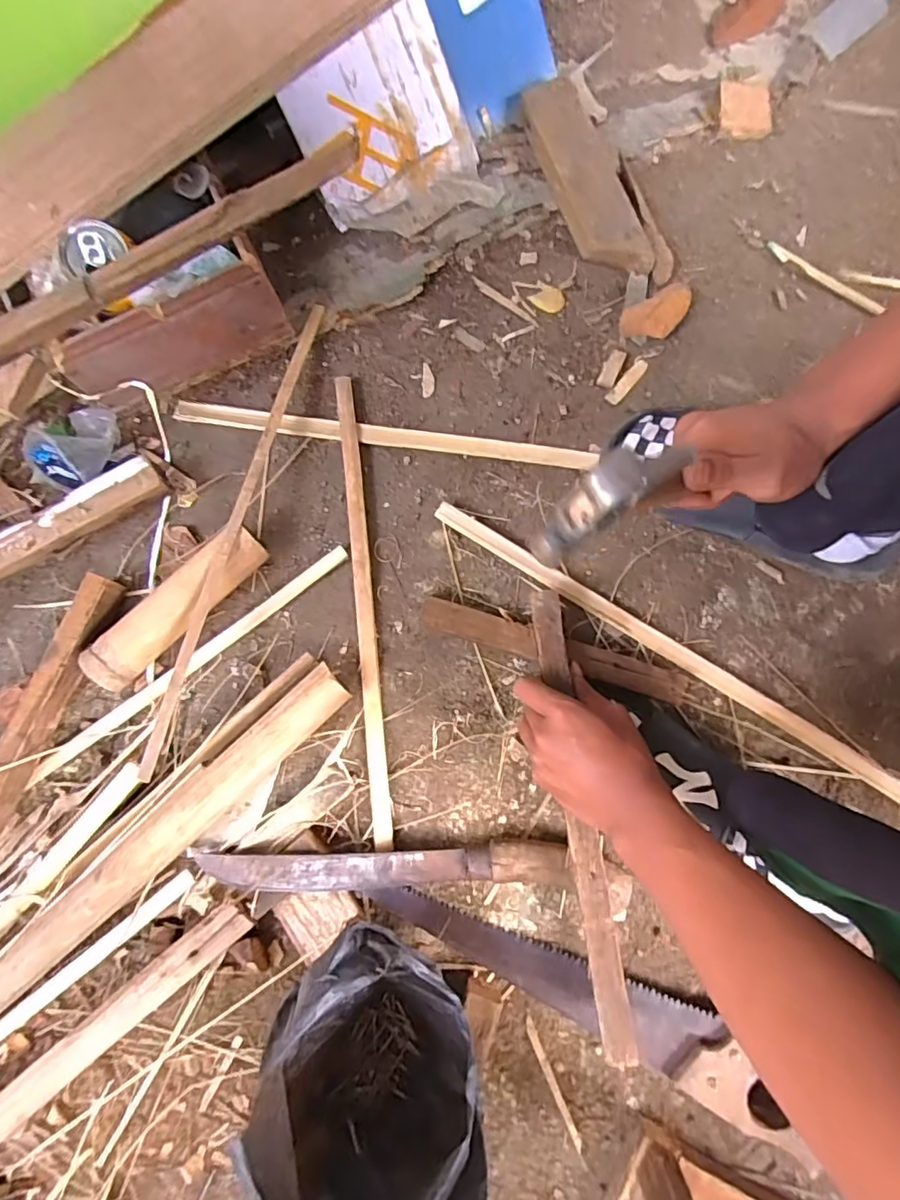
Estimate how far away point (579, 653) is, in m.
0.493
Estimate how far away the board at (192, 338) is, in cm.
52.5
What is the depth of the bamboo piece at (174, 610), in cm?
50.9
